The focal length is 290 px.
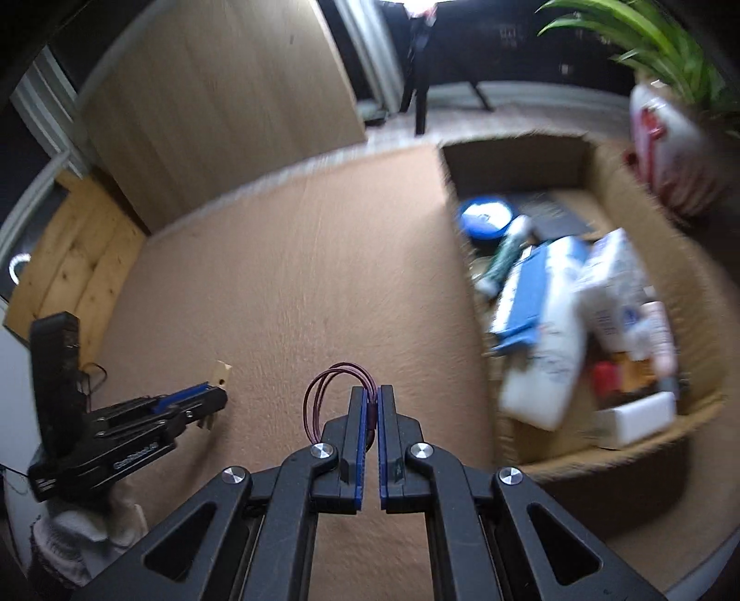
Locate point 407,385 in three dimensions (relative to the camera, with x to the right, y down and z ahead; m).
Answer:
(0.024, 0.043, 0.186)

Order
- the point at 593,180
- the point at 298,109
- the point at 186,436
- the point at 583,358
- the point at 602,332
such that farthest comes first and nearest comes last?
1. the point at 298,109
2. the point at 186,436
3. the point at 593,180
4. the point at 583,358
5. the point at 602,332

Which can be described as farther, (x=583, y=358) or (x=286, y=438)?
(x=286, y=438)

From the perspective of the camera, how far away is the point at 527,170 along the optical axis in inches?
8.30

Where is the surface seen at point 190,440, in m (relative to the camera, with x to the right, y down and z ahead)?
(-0.175, 0.116, 0.218)

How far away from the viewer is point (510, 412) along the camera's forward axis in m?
0.126

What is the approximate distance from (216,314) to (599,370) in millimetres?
342

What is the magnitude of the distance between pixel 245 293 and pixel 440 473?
0.269m

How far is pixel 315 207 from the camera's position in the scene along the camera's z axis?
0.312 metres

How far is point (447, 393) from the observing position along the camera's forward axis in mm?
175

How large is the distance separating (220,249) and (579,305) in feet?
1.297

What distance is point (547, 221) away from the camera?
18.9 cm

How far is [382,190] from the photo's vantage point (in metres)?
0.288

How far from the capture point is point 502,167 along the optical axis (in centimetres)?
21.4

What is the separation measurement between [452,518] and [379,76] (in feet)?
1.732

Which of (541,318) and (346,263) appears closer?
(541,318)

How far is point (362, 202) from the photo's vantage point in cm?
28.9
